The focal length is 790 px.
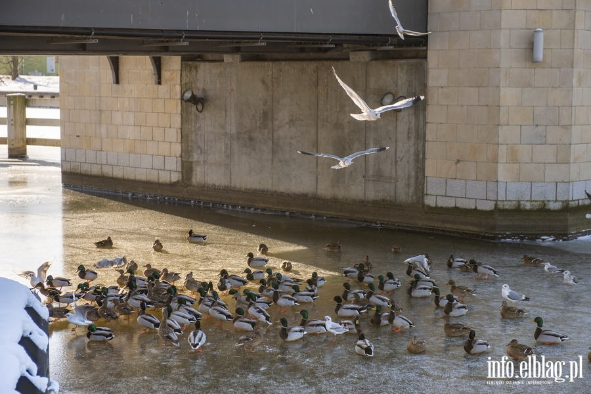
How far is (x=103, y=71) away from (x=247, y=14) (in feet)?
29.8

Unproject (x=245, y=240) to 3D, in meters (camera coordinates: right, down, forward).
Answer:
(-0.96, 0.83, 15.16)

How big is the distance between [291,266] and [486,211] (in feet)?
15.0

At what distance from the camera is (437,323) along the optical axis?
10016mm

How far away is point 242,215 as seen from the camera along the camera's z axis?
18.1 meters

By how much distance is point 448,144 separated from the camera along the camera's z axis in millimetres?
15625

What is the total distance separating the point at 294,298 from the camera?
10.8 m

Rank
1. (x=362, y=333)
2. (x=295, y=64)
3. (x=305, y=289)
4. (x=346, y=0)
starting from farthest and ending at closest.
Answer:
(x=295, y=64)
(x=346, y=0)
(x=305, y=289)
(x=362, y=333)

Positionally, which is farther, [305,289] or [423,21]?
[423,21]

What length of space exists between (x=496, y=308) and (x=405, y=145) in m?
6.23

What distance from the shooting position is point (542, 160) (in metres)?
15.0

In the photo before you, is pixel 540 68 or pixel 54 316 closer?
pixel 54 316

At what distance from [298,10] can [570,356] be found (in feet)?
25.6

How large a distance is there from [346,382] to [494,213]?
8.04 metres

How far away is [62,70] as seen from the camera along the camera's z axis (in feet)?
73.0

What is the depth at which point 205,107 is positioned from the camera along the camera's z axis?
766 inches

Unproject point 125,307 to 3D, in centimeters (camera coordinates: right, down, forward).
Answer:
(-214, 139, 995)

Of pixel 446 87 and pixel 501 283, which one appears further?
pixel 446 87

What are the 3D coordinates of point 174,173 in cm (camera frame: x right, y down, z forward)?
(-310, -59, 2023)

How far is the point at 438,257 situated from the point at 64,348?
7.10 meters

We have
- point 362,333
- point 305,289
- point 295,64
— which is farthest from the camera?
point 295,64

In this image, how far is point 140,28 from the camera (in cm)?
1223

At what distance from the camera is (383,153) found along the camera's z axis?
16.8m
